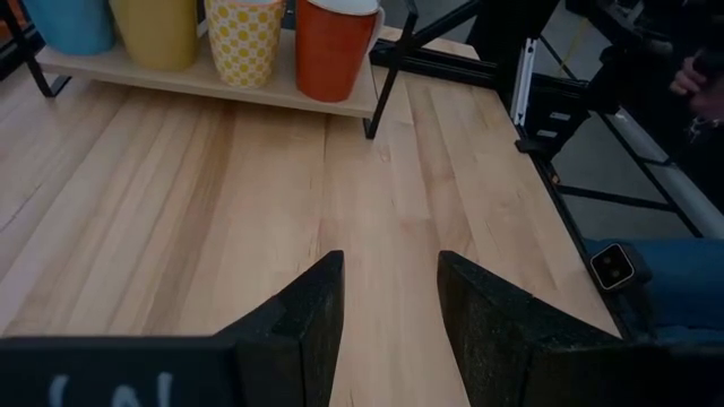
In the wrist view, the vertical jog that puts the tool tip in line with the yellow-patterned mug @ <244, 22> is 109 mm up.
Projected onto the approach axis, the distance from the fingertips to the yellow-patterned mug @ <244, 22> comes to 336 mm.
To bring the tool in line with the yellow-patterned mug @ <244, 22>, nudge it left.
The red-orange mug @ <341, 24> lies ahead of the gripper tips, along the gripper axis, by 333 mm.
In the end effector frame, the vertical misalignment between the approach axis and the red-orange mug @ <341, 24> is 106 mm up.
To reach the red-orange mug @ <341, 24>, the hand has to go left.
